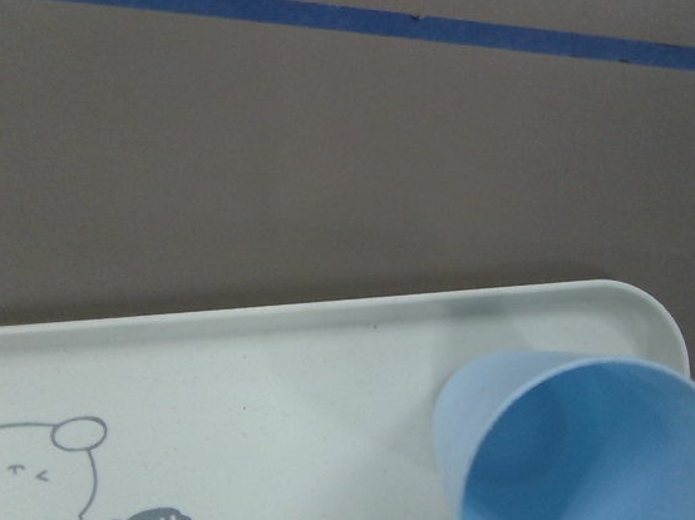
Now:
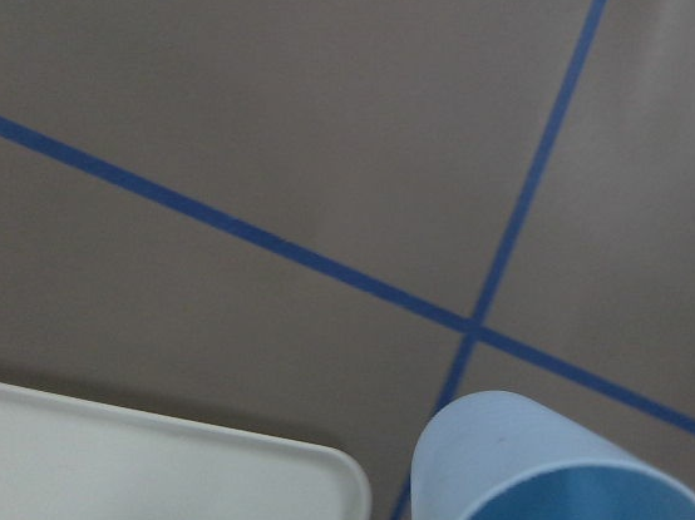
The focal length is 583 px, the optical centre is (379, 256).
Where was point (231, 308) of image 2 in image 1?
[378, 137]
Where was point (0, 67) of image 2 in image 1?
out of view
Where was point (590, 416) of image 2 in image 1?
out of view
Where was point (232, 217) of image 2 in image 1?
[336, 6]
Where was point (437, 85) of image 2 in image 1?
out of view
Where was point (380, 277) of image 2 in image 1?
[574, 28]
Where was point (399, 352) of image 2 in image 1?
[636, 129]
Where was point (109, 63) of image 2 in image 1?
out of view
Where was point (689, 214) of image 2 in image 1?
out of view
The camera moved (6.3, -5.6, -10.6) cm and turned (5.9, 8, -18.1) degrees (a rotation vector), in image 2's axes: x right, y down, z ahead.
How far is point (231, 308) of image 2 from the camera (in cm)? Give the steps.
Same point in image 1: (378, 137)
Lens distortion: small
Corrected for the turn = (378, 137) rotated by (-5.9, -8, 18.1) degrees = (325, 190)
Disparity in y = 190 - 308 = -118 px
Pixels from centre = 190 - 256 = -66 px
Depth = (focal length × move down - pixels from centre × move ahead) / disparity = (583 × (-5.6) - (-66) × (-10.6)) / (-118) = (-3264.8 - 699.6) / (-118) = -3964.4 / (-118) = 33.6 cm
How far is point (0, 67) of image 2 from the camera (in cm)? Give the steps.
Same point in image 1: out of view, so can't triangulate
Depth ≈ 31.2 cm
